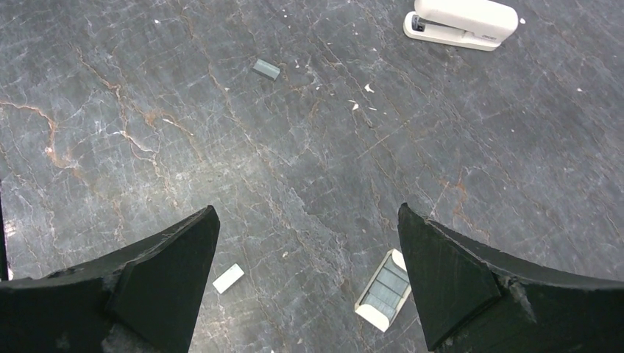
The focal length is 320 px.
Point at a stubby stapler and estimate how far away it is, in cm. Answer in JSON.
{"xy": [469, 23], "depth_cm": 30.8}
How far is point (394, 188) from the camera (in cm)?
30.2
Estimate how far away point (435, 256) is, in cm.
10.5
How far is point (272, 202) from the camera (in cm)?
29.1
